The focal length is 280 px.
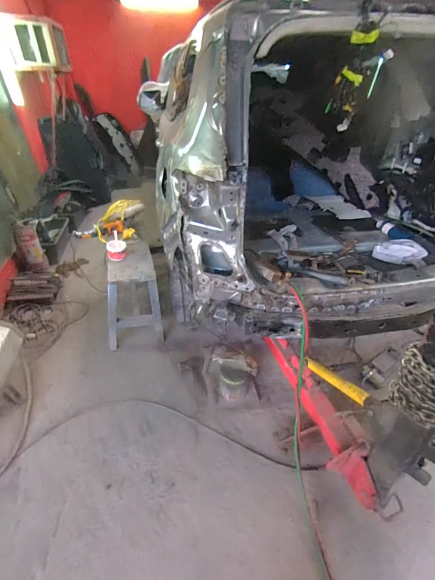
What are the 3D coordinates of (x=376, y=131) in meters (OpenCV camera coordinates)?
(1.044, -1.044, 1.830)

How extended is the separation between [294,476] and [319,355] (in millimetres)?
780

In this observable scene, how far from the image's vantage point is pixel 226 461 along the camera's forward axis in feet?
4.420

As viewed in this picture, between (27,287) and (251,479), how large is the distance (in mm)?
1948

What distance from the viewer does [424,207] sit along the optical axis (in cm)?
157.2

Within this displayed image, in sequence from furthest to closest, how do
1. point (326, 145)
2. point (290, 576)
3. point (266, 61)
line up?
point (266, 61), point (326, 145), point (290, 576)

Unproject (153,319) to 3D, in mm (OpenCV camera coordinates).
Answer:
(-401, 184, 1731)

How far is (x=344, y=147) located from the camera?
6.441ft

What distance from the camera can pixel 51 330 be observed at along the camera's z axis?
1.883 meters

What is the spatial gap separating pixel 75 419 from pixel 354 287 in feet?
4.979

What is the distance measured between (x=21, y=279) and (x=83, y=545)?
5.690ft

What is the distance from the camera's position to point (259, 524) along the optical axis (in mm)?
1184

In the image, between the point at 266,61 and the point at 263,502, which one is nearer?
the point at 263,502

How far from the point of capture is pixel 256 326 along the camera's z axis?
3.872 ft

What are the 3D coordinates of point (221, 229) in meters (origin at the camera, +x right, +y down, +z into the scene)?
(0.017, -0.238, 1.090)

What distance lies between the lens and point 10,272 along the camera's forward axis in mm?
2095

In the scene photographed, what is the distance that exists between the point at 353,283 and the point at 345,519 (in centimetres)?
99.1

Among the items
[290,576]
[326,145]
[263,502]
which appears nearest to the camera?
[290,576]

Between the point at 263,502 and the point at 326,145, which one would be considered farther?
the point at 326,145

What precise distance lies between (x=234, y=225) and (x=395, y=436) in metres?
0.923

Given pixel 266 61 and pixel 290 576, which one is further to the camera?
pixel 266 61

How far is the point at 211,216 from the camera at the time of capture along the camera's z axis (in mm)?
1093

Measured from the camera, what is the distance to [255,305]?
3.772 feet
